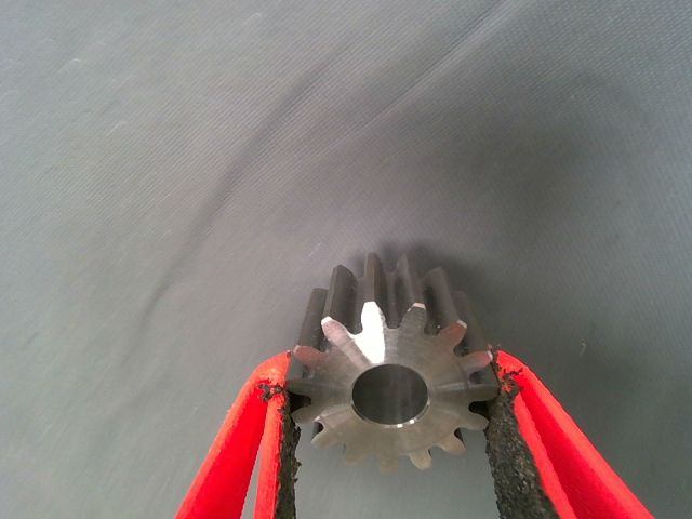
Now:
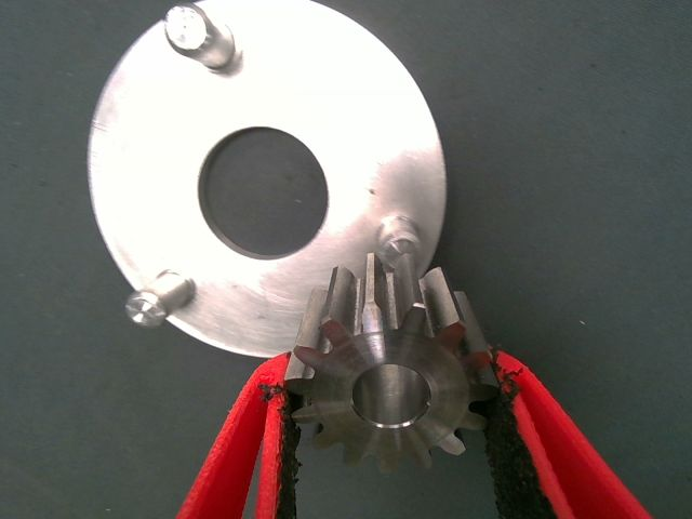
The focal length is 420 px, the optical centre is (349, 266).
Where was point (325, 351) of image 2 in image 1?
moved
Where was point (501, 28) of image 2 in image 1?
out of view
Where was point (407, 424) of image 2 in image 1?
moved
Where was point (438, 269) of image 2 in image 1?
on the gripper
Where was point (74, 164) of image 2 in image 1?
out of view
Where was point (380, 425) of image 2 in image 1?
moved
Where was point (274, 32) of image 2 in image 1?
out of view
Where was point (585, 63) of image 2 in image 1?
out of view
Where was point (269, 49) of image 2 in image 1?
out of view
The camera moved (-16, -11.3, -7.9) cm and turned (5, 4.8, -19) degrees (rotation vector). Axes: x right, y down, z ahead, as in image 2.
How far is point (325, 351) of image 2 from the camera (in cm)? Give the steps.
Match in image 1: it moved, so can't triangulate
Depth: about 7.8 cm
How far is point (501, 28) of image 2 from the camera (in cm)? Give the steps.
Match in image 1: out of view, so can't triangulate
Depth: about 14.3 cm
